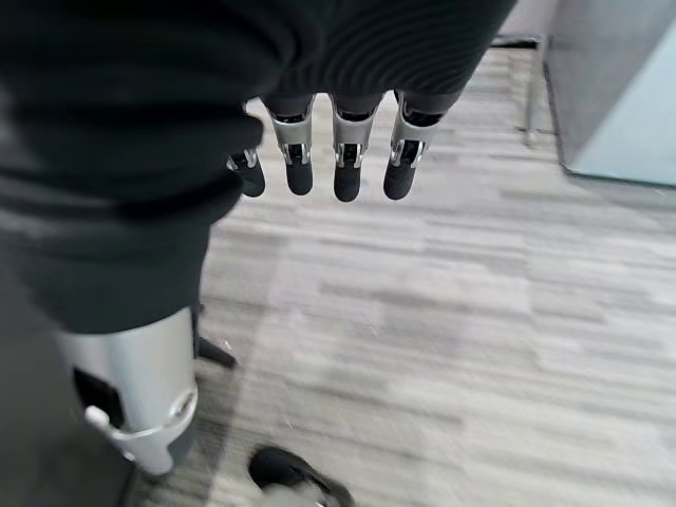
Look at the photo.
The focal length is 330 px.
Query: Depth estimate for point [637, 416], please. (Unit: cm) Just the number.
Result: 54.4
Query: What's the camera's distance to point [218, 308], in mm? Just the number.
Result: 721
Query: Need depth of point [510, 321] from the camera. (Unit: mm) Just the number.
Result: 639
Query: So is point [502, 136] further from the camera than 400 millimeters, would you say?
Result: Yes
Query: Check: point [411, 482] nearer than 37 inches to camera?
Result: Yes
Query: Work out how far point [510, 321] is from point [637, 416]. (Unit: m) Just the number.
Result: 0.232
